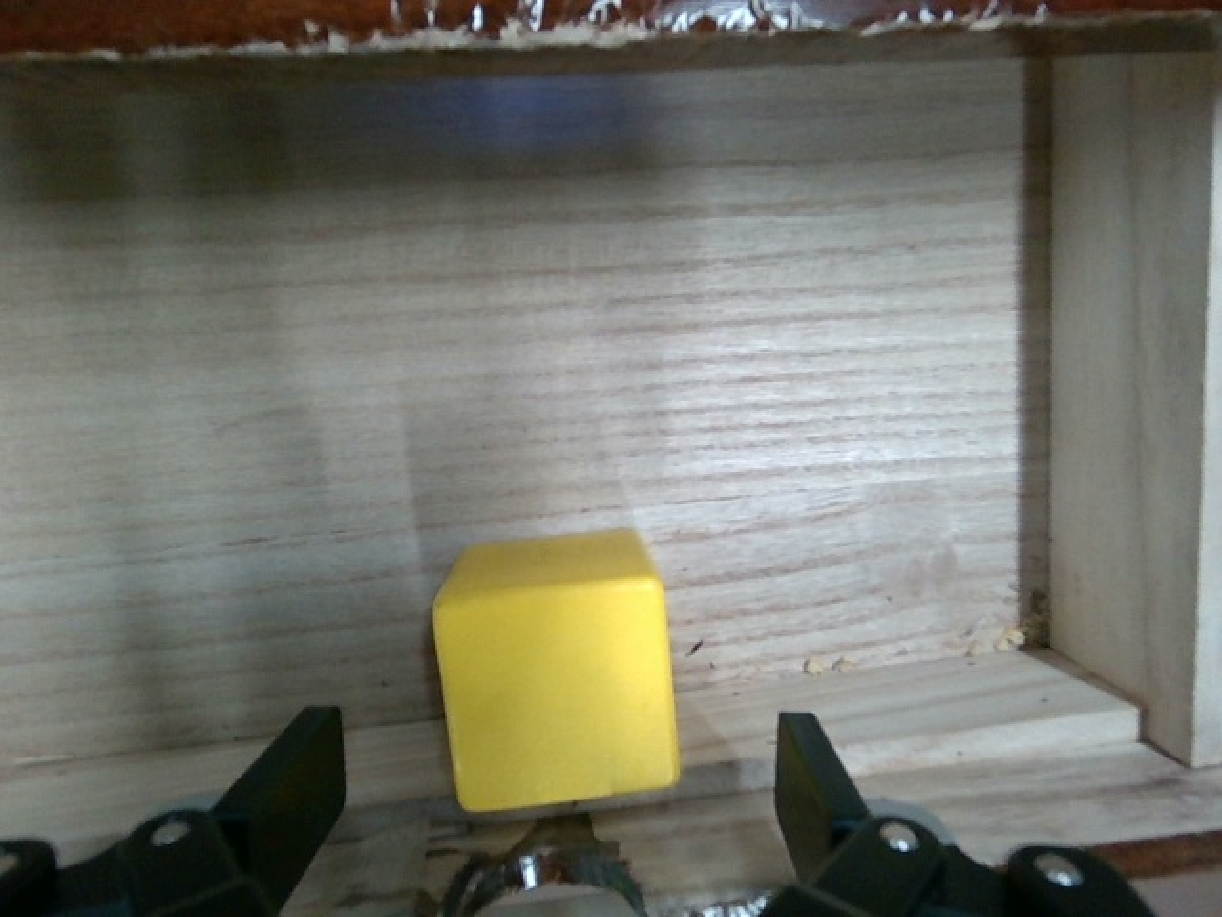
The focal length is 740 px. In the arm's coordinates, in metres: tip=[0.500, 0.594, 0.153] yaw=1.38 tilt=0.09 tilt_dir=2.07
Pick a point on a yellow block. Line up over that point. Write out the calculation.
Yellow block: at (558, 669)
Spot straight below the gripper: (567, 730)
Offset right in the image ~ -0.001 m
Offset up in the image ~ 0.018 m
Image right, in the arm's axes = (cos(yaw), sin(yaw)) = (cos(1.38), sin(1.38)) = (0.190, 0.982)
Image up, in the arm's axes = (-sin(yaw), cos(yaw)) = (-0.982, 0.190)
Move = offset right * image right + offset up * image up = -0.001 * (0.190, 0.982) + 0.018 * (-0.982, 0.190) = (-0.018, 0.002) m
New position = tip + move = (0.500, 0.594) + (-0.018, 0.002) = (0.482, 0.596) m
Length of the move = sqrt((-0.018)**2 + 0.002**2) = 0.018 m
Lined up to begin with (within 0.02 m)? 0.018 < 0.02, so yes
